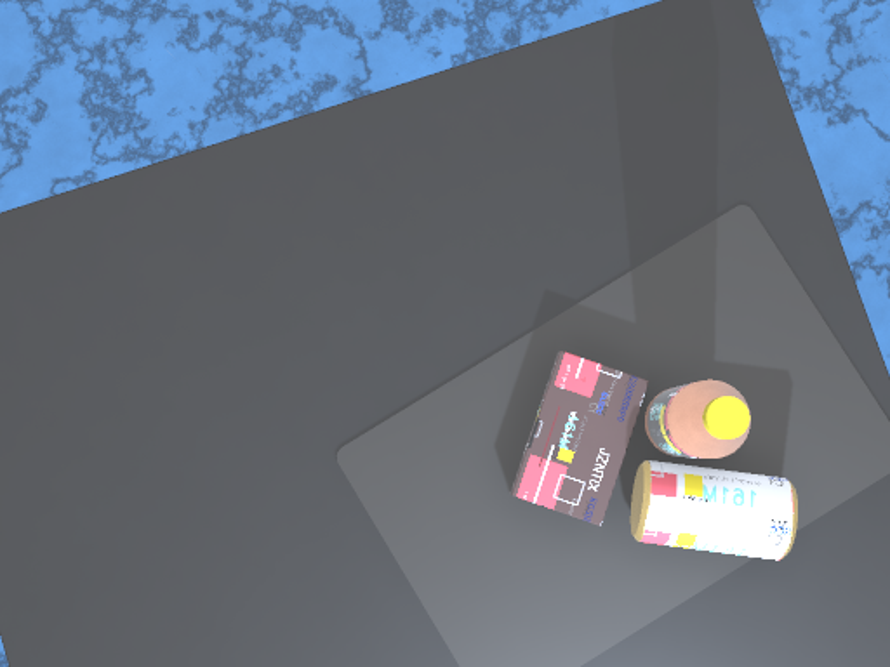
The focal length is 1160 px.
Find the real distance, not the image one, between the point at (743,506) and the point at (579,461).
13 cm
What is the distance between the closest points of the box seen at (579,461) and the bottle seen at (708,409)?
1 cm
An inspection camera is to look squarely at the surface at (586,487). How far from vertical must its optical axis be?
0°
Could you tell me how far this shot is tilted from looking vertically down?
5°
